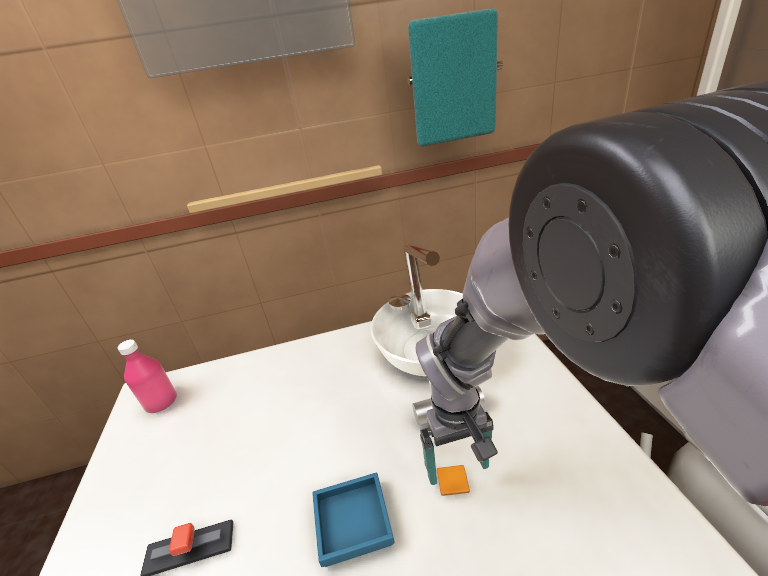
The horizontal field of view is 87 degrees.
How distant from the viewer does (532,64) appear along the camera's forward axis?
1363 millimetres

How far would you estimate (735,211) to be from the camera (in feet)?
0.386

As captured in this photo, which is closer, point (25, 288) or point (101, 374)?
point (25, 288)

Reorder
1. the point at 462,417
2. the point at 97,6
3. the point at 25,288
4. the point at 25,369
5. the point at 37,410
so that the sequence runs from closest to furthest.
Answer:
the point at 462,417 → the point at 97,6 → the point at 25,288 → the point at 25,369 → the point at 37,410

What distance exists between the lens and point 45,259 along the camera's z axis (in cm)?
131.0

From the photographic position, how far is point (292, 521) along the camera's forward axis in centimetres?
68.3

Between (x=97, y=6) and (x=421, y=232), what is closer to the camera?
(x=97, y=6)

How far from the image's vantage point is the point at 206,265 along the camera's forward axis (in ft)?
4.744

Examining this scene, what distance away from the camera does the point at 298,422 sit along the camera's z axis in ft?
2.822

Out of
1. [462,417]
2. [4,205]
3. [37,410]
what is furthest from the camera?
[37,410]

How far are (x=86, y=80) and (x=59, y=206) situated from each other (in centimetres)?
39.2

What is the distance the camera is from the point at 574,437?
74.8 cm

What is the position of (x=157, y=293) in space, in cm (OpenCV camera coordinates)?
(-81.8, 2.0, 145.5)

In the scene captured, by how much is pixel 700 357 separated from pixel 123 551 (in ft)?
2.876

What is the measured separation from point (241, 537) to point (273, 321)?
1018 millimetres

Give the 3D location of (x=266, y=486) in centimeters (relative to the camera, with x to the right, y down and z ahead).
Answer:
(-21.7, 36.6, 74.4)

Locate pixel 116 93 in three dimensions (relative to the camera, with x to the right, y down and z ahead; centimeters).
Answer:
(-75.4, -54.8, 113.6)

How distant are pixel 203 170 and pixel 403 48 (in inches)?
28.96

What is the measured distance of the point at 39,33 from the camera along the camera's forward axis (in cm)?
103.6

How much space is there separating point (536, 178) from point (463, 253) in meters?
1.531

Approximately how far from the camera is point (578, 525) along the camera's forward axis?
2.038 feet

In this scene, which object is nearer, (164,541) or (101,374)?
(164,541)

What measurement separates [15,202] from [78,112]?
34.9cm
